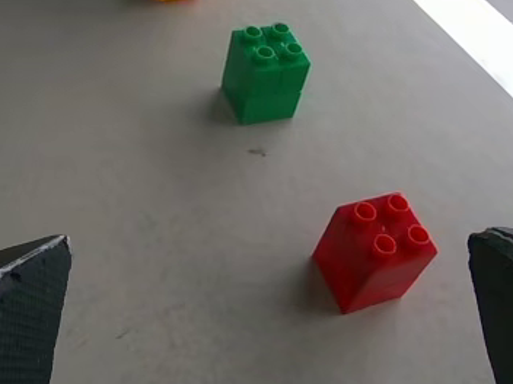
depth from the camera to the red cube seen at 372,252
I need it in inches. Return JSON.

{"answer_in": 8.0}

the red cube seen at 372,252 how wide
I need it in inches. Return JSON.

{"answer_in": 1.7}

